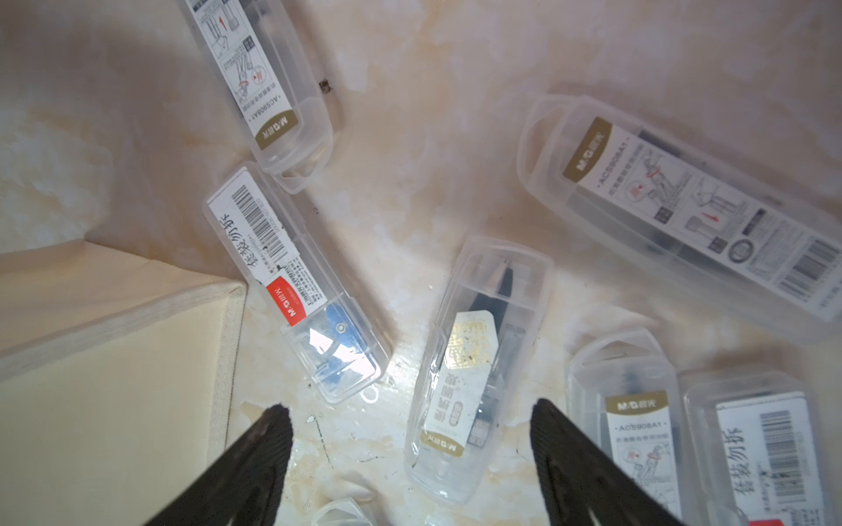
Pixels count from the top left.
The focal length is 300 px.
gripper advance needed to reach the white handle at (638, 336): 0.047 meters
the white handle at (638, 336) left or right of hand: right
